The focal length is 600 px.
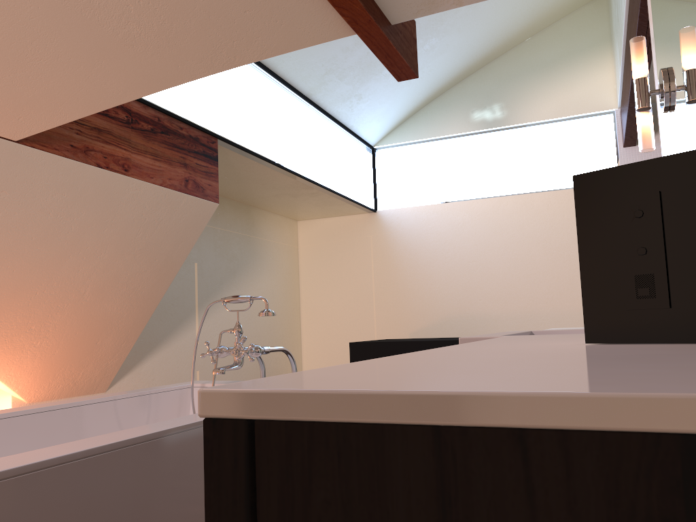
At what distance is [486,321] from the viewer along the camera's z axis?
5.01 m

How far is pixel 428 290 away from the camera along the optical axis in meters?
5.21

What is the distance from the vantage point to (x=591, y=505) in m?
0.19

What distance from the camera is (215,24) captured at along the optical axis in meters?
2.09

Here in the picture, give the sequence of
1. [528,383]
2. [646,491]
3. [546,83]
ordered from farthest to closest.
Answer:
[546,83], [528,383], [646,491]

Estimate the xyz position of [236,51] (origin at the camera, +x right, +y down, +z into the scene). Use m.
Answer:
(-0.42, -0.87, 2.26)

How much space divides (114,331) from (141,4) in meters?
1.79

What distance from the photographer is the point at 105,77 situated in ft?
6.74

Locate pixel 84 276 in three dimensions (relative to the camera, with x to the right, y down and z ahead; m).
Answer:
(-1.19, -0.04, 2.73)

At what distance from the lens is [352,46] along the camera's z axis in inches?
162

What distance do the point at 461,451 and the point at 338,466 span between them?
0.05m

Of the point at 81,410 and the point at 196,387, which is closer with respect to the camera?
the point at 81,410

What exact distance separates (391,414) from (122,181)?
261 centimetres

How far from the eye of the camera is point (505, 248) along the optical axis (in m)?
4.98

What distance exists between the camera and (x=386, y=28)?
8.06ft

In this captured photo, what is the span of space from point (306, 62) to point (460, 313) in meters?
2.38

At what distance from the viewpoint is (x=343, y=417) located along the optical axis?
8.7 inches

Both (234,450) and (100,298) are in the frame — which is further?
(100,298)

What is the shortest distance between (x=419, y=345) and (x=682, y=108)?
2765 millimetres

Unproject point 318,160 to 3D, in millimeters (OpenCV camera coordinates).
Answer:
(-221, -936, 4508)

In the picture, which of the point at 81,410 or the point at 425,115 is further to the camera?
the point at 425,115

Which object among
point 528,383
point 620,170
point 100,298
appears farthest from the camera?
point 100,298

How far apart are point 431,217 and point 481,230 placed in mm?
458
